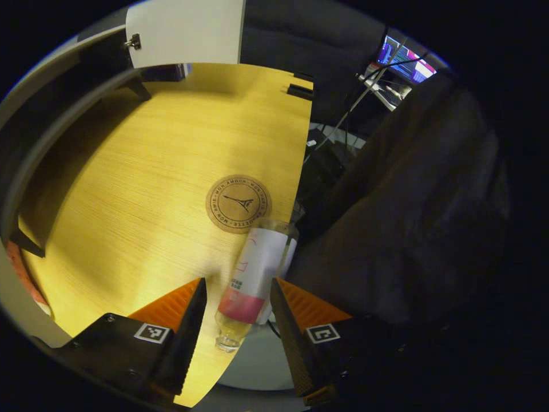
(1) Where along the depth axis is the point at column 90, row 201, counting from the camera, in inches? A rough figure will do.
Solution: 7
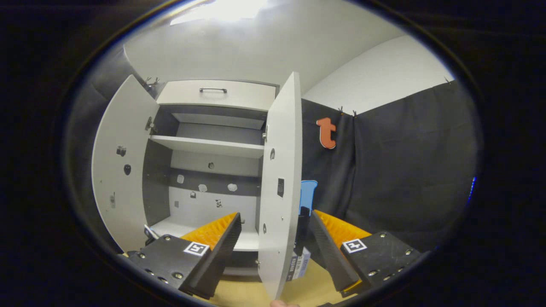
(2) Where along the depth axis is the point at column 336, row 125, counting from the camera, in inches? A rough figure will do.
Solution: 41
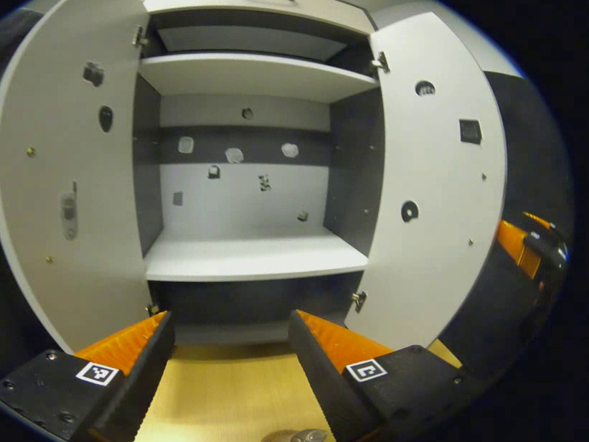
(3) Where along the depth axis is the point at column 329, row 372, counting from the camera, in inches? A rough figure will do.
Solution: 3
